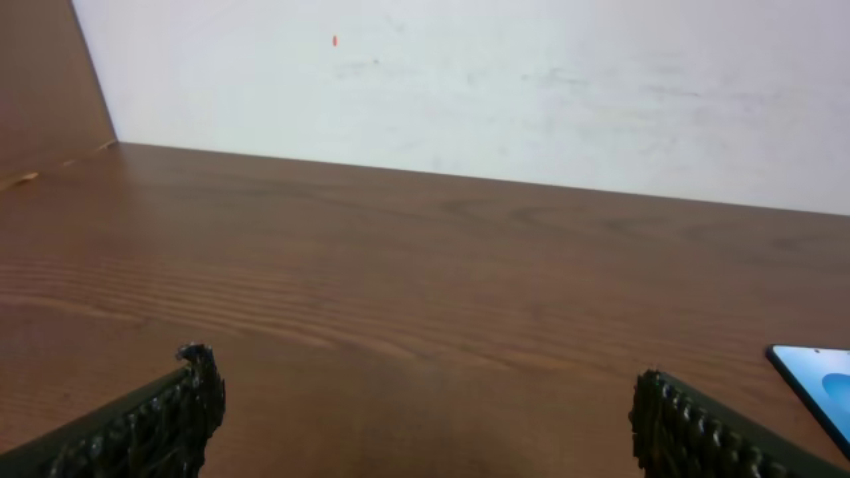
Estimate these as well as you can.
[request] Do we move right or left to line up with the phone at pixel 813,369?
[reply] right
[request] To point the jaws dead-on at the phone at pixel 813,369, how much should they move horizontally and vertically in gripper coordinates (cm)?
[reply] 29.1 right, 15.8 down
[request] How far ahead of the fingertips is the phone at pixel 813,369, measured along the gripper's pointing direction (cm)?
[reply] 17.7
